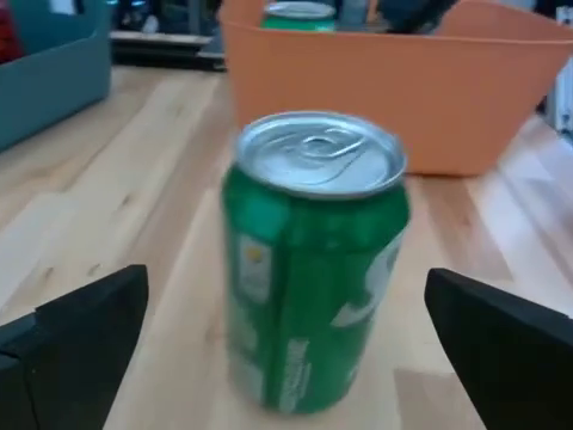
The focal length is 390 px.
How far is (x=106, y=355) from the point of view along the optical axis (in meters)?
0.080

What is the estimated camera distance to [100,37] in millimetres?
414

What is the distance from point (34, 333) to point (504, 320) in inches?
3.53

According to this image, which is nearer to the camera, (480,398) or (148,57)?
(480,398)

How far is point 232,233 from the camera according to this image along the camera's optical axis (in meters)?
0.130

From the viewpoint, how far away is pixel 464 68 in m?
0.298

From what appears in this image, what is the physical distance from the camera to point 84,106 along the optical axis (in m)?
0.426

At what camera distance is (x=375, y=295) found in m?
0.143

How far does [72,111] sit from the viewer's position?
412mm

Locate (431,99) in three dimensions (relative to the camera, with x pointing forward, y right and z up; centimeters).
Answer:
(31.6, 11.4, 9.1)

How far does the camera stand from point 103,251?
25.4 cm

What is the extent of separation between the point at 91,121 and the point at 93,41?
0.087 meters

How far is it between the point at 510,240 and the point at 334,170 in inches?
9.05

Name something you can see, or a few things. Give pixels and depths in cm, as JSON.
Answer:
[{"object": "can", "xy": [316, 258], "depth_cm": 12.1}, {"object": "orange bin", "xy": [407, 83], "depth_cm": 30.7}]

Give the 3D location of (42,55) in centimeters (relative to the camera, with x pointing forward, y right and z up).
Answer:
(34.6, -23.1, 15.1)

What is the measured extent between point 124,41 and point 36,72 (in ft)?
0.947
